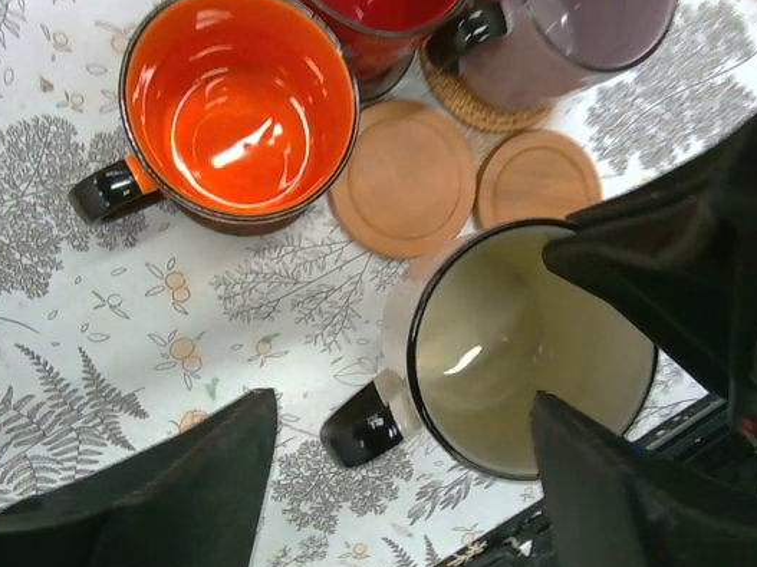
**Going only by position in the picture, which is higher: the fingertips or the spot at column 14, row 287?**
The spot at column 14, row 287 is higher in the picture.

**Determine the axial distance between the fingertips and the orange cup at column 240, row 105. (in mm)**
190 mm forward.

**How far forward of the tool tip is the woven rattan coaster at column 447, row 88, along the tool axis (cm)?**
Still 24 cm.

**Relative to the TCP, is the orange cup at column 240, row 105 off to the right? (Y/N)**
N.

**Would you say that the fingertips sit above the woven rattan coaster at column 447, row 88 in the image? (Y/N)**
N.

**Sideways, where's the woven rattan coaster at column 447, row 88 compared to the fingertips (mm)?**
22 mm right or so.

